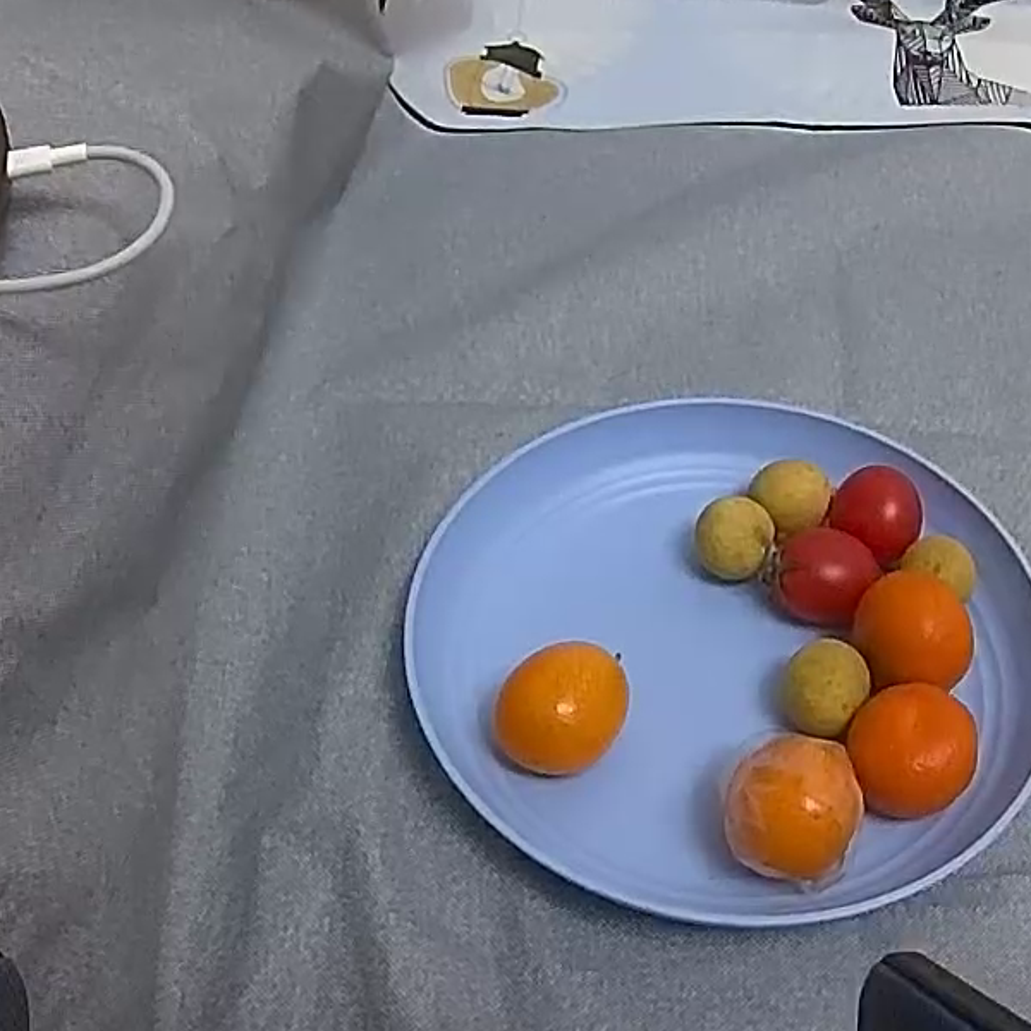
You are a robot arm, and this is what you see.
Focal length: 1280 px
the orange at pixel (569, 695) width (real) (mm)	34
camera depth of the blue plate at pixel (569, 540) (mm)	404
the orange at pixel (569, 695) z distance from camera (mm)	343
